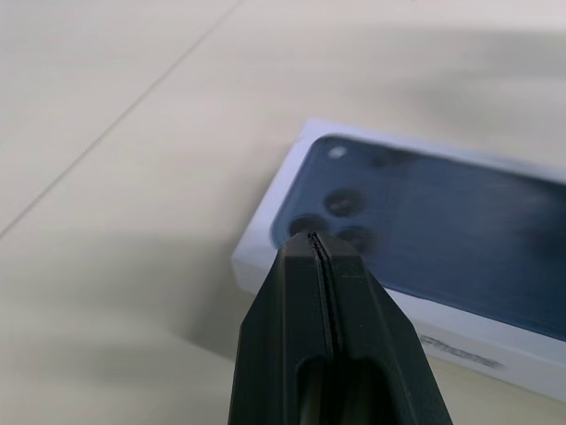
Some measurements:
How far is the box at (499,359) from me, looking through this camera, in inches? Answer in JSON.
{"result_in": 4.5}

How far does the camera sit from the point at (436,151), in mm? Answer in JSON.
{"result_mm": 160}

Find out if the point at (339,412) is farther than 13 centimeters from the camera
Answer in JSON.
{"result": false}

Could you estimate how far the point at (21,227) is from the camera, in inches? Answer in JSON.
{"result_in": 7.4}

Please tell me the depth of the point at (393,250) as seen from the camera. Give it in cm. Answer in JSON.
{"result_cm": 13.1}

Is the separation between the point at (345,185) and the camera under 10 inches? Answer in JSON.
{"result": true}

